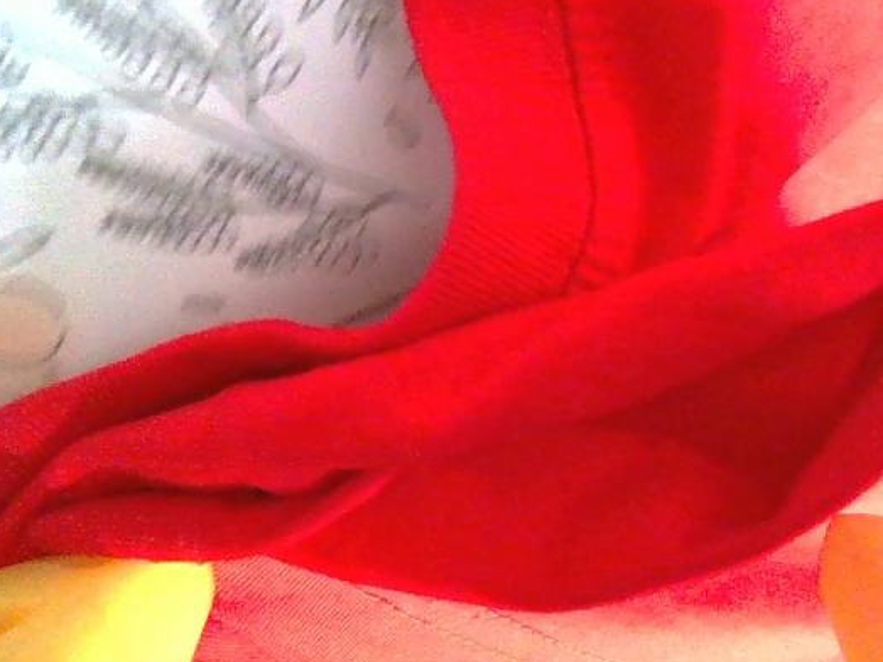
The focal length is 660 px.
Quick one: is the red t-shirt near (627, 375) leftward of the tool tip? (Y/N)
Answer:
N.
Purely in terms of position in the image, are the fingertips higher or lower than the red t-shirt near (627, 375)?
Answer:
Lower.
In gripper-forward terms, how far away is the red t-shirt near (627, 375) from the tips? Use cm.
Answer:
1.4
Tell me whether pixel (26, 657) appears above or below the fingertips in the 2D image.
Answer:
Below.
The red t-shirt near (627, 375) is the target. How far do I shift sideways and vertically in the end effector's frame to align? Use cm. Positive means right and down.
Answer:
(1.7, -2.1)
